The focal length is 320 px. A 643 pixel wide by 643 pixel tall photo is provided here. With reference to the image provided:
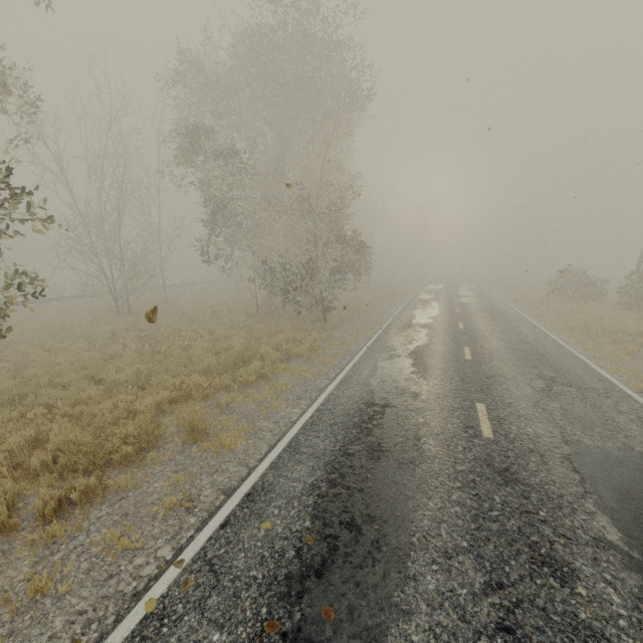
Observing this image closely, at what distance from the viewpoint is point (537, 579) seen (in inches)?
131

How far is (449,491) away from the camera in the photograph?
4594mm

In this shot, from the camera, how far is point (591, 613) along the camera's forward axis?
3.00m

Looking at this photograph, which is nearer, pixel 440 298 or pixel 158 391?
pixel 158 391

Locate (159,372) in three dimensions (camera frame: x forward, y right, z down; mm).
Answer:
(9602, -4846, 1515)

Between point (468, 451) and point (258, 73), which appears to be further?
point (258, 73)

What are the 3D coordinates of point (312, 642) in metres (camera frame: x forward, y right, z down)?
(2.84, -0.08, 2.84)

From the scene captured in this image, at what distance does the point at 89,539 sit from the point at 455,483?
509 cm

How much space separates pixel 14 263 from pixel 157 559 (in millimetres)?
7041

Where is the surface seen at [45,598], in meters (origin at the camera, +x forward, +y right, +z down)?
(3.51, -3.01, 3.02)

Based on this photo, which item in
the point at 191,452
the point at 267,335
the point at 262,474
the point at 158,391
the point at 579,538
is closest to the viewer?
the point at 579,538

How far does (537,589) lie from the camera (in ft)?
10.6

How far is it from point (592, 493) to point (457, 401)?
307 cm

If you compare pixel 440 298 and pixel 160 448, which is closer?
pixel 160 448

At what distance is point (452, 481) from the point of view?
189 inches

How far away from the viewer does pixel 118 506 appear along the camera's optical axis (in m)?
4.80

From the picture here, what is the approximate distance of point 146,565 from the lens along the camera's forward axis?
3848mm

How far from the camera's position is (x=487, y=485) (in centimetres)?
469

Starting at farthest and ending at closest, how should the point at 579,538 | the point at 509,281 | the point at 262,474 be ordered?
the point at 509,281 > the point at 262,474 > the point at 579,538

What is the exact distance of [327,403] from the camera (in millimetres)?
7738

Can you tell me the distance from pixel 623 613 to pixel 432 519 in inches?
70.7

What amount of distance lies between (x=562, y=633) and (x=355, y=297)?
85.1ft
